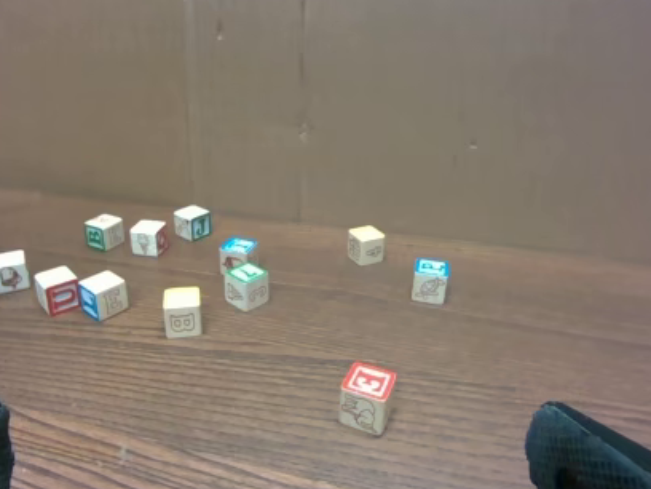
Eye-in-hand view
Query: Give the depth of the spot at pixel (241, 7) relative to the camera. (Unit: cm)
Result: Around 56.4 cm.
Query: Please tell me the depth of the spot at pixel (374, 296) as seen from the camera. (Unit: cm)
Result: Around 50.1 cm.
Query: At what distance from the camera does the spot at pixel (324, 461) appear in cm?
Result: Around 32.0 cm.
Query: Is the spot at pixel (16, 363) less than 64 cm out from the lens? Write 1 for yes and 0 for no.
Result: 1
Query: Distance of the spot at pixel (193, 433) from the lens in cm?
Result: Around 33.2 cm.
